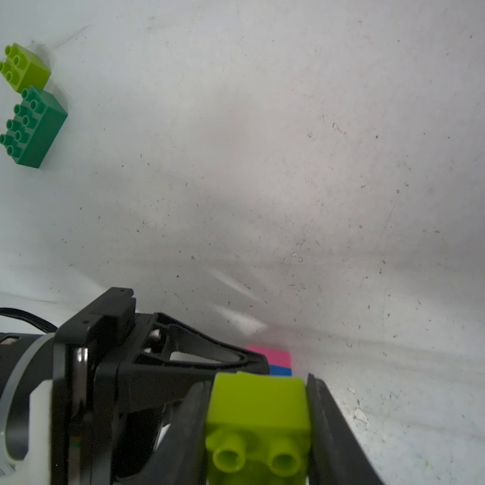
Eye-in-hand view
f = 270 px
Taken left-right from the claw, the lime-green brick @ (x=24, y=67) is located 22 cm to the left.
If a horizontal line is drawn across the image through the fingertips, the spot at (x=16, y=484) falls below it.
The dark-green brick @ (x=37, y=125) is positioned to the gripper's left.
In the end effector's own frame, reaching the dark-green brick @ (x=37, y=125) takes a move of 20 cm to the left, 7 cm up and 20 cm forward.
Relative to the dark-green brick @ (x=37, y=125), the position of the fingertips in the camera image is lower.
